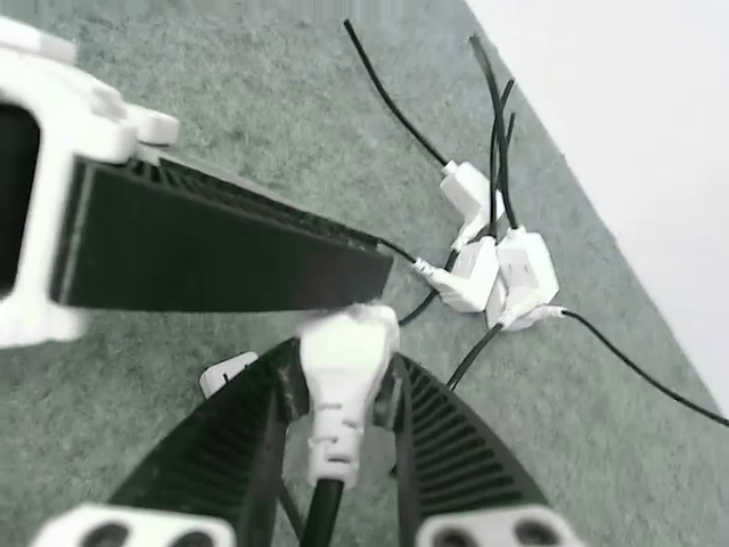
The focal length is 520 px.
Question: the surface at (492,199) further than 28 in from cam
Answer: no

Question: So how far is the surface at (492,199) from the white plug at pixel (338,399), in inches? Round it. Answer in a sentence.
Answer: The 3D distance between the surface at (492,199) and the white plug at pixel (338,399) comes to 12 in.

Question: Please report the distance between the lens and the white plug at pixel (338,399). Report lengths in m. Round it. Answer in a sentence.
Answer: From the viewpoint of this photo, the white plug at pixel (338,399) is 0.12 m away.

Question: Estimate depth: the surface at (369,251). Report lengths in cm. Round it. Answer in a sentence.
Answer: The surface at (369,251) is at a depth of 14 cm.

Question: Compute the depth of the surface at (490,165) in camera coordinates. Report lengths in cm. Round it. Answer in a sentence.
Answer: The surface at (490,165) has a depth from the camera of 43 cm.

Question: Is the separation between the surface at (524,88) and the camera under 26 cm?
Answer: no

